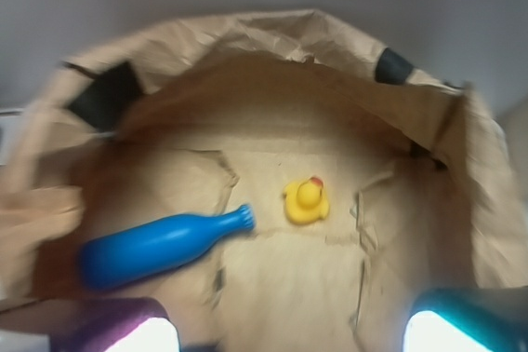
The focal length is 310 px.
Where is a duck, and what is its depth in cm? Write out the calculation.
Pixel: (307, 201)
Endpoints: (300, 180), (311, 223)
Span in the image = √((311 - 300)² + (223 - 180)²) = 44 px
True span ≈ 3.2 cm
Distance from the camera = focal length · true span / span in the image = 310 · 3.2 / 44 = 22.5 cm
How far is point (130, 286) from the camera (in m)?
0.208
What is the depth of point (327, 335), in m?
0.213
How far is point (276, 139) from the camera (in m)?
0.240
